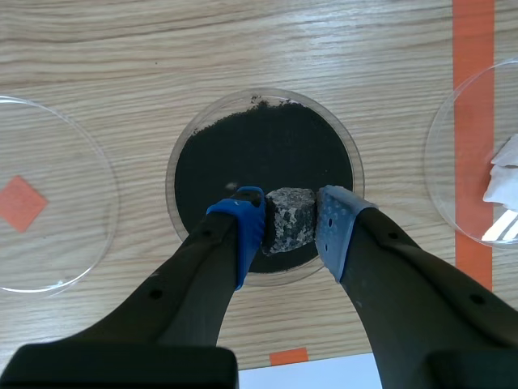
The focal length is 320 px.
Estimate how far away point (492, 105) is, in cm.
16.2
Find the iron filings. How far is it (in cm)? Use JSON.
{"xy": [259, 158], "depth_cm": 15.8}
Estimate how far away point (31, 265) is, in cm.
16.1
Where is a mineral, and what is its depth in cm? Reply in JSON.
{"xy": [290, 220], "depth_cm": 13.9}
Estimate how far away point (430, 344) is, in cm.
7.7
